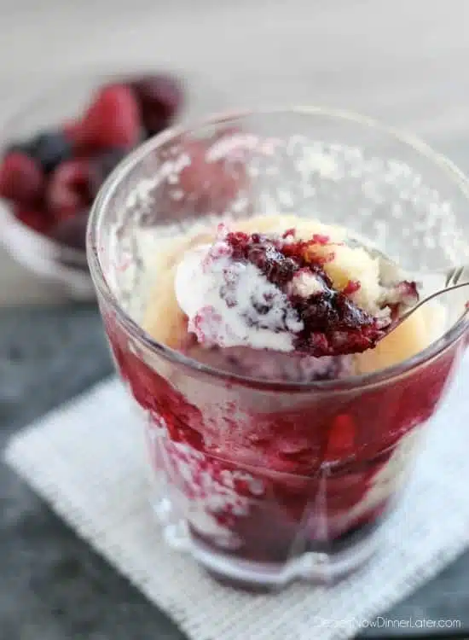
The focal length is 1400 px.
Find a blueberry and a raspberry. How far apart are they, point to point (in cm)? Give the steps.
Blueberry: pixel (50, 149), depth ≈ 41.8 cm
Raspberry: pixel (110, 119), depth ≈ 41.7 cm
Gap in the image plane ≈ 2.0 cm
Depth gap = 41.8 - 41.7 = 0.1 cm
Distance = sqrt(gap in the image plane^2 + depth gap^2) = sqrt(2.0^2 + 0.1^2) = 2.0 cm
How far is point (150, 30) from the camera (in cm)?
49.8
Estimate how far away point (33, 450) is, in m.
0.336
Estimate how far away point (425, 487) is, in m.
0.326
